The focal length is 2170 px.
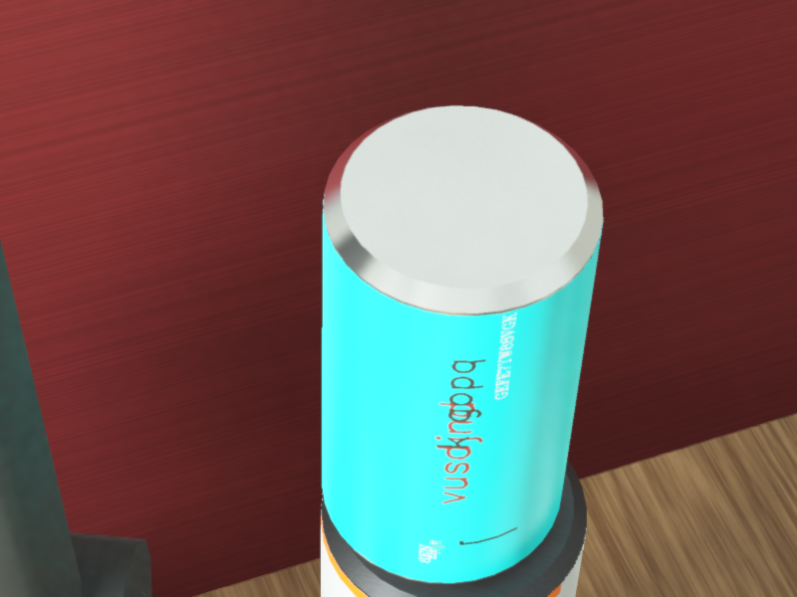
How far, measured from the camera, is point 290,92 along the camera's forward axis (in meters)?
0.864

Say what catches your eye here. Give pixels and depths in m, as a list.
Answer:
- can (453, 337): 0.496 m

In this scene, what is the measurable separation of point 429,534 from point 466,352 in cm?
7.7

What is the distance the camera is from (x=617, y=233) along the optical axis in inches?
40.00

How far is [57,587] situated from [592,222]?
0.217 m

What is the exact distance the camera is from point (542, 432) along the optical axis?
0.539m

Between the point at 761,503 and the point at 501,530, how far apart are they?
37.1cm

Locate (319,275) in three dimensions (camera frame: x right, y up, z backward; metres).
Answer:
(-0.035, 0.010, -0.958)

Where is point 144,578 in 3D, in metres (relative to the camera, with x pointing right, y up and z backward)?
(-0.083, -0.092, -0.709)

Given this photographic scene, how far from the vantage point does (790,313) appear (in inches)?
44.27

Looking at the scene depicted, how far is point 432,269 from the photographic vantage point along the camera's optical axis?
492 millimetres

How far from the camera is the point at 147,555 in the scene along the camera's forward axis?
0.712m

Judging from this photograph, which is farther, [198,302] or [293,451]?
[293,451]

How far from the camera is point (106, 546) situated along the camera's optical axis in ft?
2.242

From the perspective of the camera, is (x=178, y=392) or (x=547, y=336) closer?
(x=547, y=336)

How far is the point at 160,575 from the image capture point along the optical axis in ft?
3.580

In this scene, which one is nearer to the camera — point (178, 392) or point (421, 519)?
point (421, 519)

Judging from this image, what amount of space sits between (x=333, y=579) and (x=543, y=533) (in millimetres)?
61
